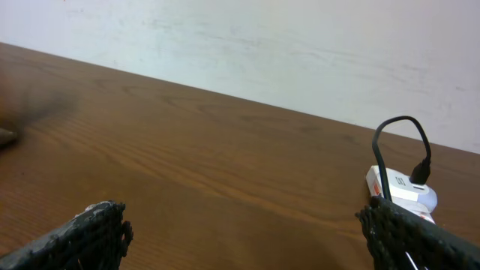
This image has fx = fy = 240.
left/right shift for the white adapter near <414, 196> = 22.4 centimetres right
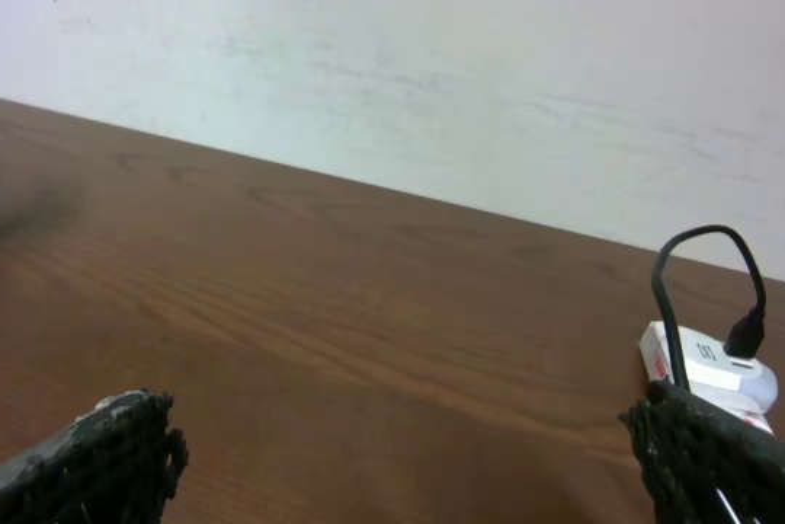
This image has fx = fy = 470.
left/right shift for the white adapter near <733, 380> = 22.4 centimetres right
